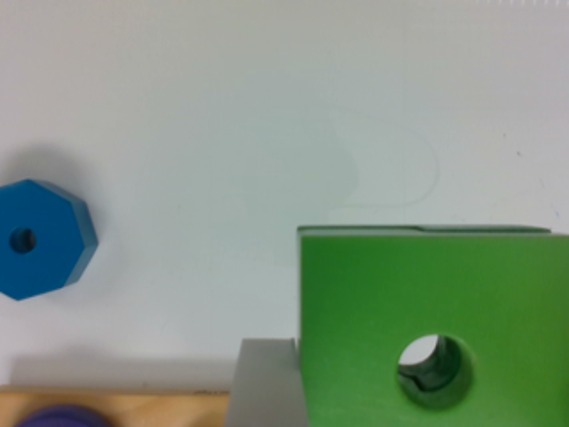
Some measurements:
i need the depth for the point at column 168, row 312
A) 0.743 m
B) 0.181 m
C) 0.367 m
C)

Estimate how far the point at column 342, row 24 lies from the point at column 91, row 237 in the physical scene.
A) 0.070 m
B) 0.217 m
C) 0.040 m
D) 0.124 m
B)

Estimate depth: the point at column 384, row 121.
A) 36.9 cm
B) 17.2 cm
A)

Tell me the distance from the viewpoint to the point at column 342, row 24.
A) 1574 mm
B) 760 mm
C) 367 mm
C)

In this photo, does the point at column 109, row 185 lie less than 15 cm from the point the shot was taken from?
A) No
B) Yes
A)

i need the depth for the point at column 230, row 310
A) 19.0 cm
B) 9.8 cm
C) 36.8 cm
C)

